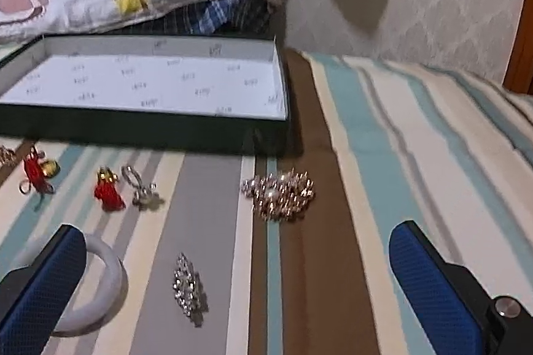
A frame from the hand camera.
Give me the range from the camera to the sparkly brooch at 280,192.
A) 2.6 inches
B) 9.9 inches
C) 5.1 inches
B
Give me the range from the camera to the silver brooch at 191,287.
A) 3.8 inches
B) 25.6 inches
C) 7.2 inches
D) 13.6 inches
C
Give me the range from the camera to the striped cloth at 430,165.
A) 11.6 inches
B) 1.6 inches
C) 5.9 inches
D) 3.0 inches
A
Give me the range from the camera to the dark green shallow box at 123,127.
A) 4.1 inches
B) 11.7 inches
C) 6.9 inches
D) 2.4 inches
B
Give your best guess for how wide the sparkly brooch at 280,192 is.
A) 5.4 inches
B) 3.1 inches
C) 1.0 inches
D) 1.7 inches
D
